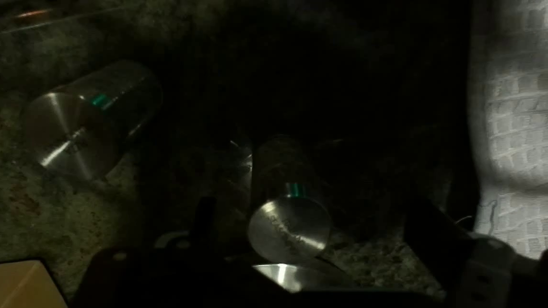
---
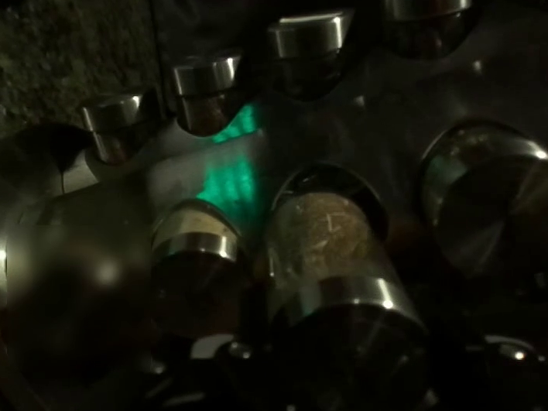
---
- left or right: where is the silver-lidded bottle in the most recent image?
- Left.
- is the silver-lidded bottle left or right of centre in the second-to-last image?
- Left.
